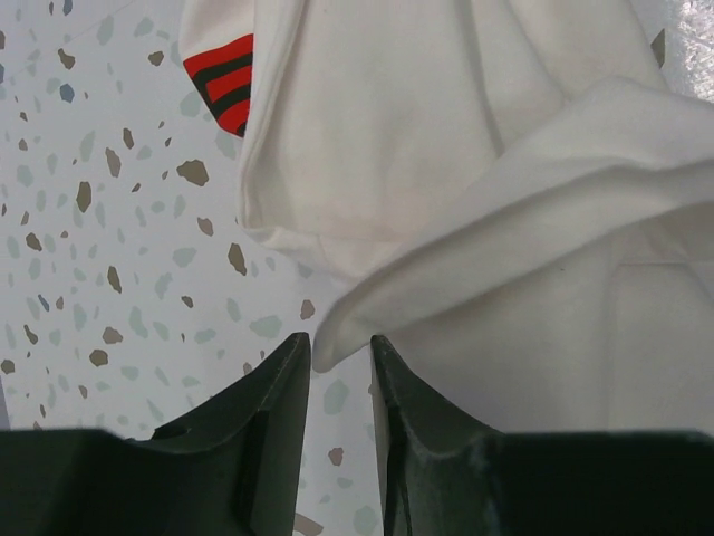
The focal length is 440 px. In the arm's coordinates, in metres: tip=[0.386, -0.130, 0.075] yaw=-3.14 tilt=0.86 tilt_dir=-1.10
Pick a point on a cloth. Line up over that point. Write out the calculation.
Cloth: pixel (502, 123)
Going straight down, the gripper lands at: (346, 340)
Offset right in the picture ≈ 0.046 m
Offset up in the picture ≈ 0.075 m
Picture right, in the arm's axes = (cos(yaw), sin(yaw)) = (cos(-3.14), sin(-3.14)) = (-1.000, -0.002)
Picture up, in the arm's axes = (-sin(yaw), cos(yaw)) = (0.002, -1.000)
Move = offset right * picture right + offset up * picture up = 0.046 * (-1.000, -0.002) + 0.075 * (0.002, -1.000) = (-0.046, -0.075) m
New position = tip + move = (0.386, -0.130) + (-0.046, -0.075) = (0.340, -0.205) m
Distance to move = sqrt((-0.046)^2 + (-0.075)^2) = 0.088 m
Lined up before moving (within 0.02 m)? 0.088 >= 0.02, so no
